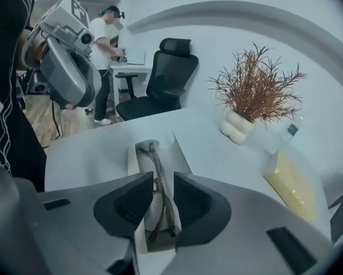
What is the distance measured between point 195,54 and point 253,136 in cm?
89.7

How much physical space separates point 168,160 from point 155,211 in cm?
8.9

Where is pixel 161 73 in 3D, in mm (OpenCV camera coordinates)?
(-108, -723, 948)

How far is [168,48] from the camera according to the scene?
774mm

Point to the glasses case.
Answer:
(179, 152)

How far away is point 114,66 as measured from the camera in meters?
0.905

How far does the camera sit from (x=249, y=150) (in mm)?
281

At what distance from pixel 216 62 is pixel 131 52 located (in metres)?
1.298

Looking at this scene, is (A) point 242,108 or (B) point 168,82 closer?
(A) point 242,108

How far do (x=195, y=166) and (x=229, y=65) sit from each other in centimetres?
86.1

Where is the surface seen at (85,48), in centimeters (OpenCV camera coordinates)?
(-14.1, -14.4, 8.5)

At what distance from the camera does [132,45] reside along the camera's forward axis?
140.4cm

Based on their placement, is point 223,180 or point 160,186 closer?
point 160,186

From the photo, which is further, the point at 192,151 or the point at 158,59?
the point at 158,59

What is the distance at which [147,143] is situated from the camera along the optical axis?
7.23 inches

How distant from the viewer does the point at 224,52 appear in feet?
1.880

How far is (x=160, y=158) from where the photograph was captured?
0.187 m

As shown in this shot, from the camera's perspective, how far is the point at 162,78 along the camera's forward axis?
96.1 centimetres
